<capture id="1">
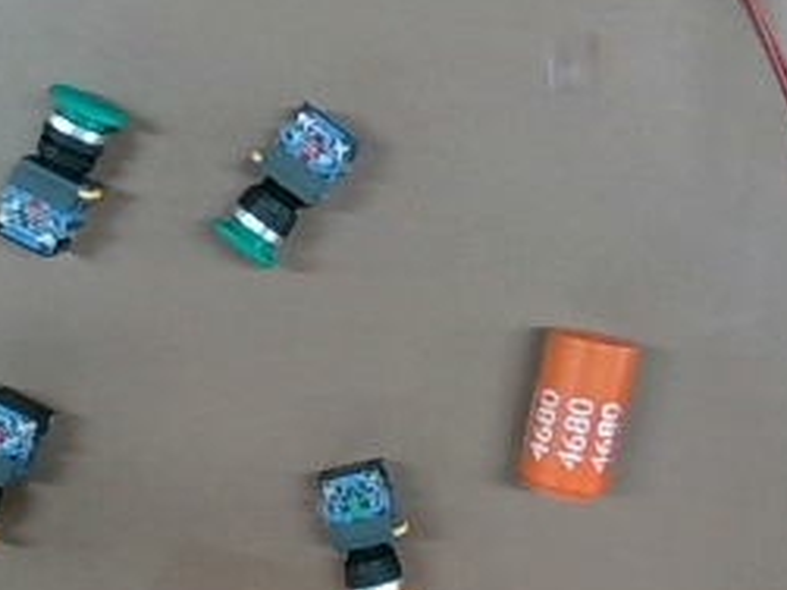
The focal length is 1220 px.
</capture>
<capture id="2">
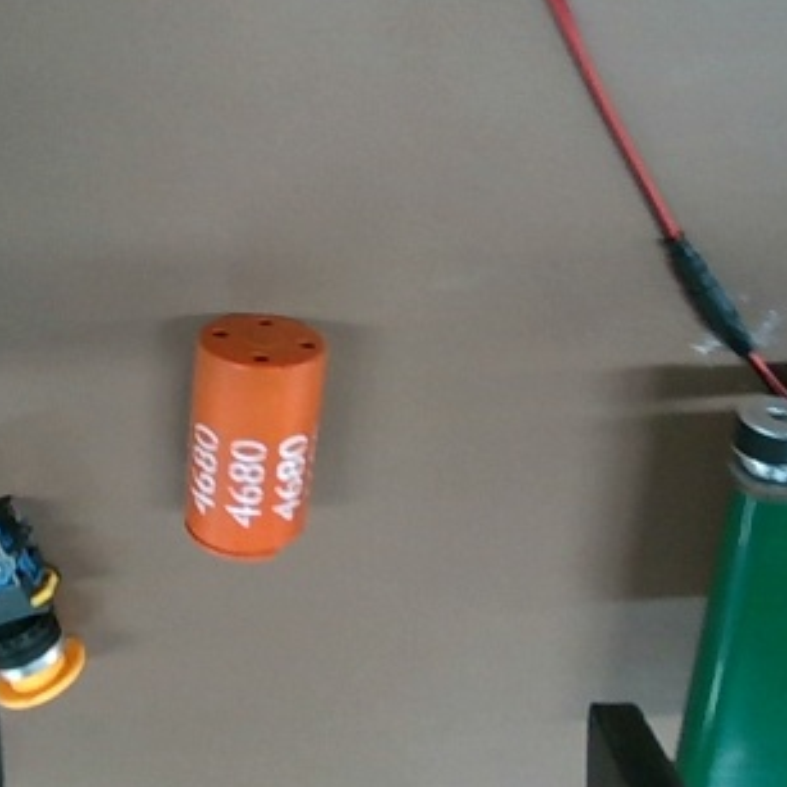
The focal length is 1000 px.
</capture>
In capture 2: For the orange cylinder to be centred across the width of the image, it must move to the right.
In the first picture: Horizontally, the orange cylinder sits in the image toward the right.
